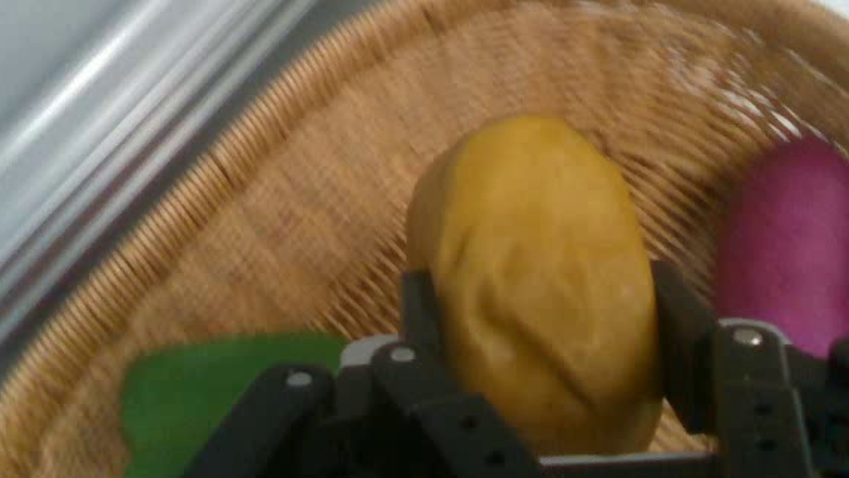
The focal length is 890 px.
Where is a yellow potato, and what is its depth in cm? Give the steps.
Location: (541, 278)
Endpoints: (446, 324), (647, 262)
Apparent size = √((647 − 446)² + (324 − 262)²) = 210 px
True size ≈ 3.9 cm
Depth = focal length × true size / apparent size = 890 × 3.9 / 210 = 16.5 cm
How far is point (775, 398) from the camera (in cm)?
11.5
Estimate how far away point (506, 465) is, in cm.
10.4
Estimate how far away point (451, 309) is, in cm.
16.7
